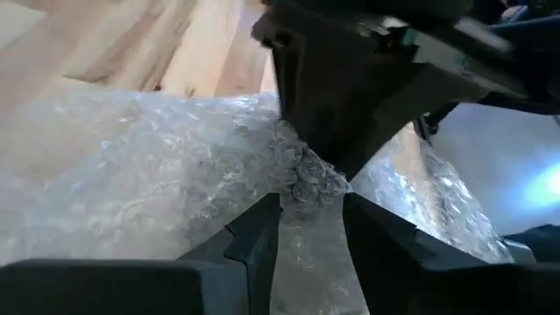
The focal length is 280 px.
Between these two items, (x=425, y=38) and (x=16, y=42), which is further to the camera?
(x=16, y=42)

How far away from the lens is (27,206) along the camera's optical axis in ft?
0.556

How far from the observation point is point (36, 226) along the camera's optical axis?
0.536 feet

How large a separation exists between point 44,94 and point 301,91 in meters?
0.218

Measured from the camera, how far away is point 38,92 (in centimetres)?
21.5

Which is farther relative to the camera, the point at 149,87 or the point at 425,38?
the point at 149,87

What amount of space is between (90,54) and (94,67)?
18mm

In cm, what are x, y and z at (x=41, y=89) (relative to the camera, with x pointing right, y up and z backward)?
(-18.7, 5.5, -21.7)

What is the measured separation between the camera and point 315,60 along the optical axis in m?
0.099

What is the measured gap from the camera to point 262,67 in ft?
0.989

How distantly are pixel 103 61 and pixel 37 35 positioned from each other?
61 millimetres

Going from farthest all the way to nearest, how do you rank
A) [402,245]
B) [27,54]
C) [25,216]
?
[27,54] → [25,216] → [402,245]

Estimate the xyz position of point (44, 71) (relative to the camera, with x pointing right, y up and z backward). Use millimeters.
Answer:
(-193, 72, -228)

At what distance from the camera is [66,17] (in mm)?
268

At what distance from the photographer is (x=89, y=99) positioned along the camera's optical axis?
22.2 centimetres

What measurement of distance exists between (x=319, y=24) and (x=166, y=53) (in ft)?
0.750

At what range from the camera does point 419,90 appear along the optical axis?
0.100 metres

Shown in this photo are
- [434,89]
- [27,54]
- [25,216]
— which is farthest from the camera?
[27,54]

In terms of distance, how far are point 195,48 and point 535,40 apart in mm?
267

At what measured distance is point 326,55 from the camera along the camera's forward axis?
96 millimetres

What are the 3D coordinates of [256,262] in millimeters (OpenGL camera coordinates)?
(-6, -25, -69)

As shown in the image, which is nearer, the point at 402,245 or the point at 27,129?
the point at 402,245

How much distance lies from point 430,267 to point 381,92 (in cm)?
6.3
